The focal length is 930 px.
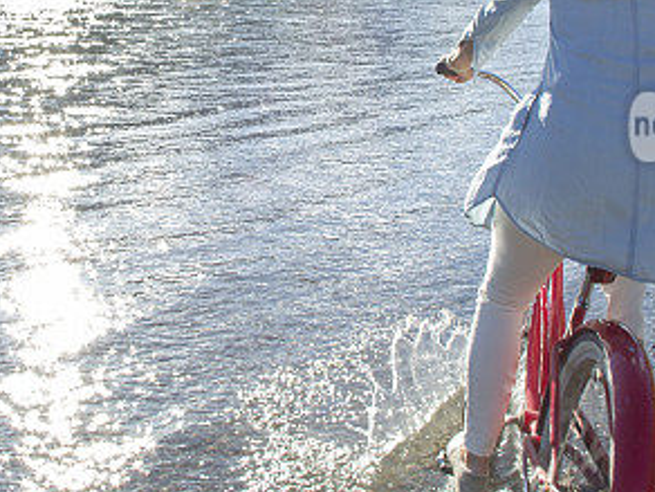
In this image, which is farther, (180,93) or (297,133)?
(180,93)

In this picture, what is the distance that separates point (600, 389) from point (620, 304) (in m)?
0.37

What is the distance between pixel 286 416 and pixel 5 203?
5.96m

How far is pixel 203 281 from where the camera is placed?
26.2ft

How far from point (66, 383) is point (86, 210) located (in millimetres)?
4531

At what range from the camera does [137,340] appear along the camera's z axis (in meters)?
6.67

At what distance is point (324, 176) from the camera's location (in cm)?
1224

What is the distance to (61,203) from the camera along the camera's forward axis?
1043 cm

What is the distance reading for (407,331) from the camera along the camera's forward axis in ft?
23.5

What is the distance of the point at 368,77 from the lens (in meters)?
24.0

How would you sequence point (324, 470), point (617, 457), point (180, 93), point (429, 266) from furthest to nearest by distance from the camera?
1. point (180, 93)
2. point (429, 266)
3. point (324, 470)
4. point (617, 457)

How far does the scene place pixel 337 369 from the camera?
6.39 m

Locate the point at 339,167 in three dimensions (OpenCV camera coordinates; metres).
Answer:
(0.14, -1.11, 12.88)

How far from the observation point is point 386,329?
7.19 meters

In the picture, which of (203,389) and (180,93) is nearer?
(203,389)

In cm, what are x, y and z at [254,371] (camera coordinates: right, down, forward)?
(-50, 81, 625)

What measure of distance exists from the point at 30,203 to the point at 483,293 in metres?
7.58

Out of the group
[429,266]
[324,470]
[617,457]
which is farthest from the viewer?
[429,266]

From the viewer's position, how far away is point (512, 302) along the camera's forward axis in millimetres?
3923

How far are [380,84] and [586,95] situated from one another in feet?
63.9

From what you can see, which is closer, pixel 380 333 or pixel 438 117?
pixel 380 333

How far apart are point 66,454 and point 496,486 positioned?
2.26 m

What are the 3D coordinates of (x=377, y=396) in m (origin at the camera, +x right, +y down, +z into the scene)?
(0.29, 0.92, 6.04)
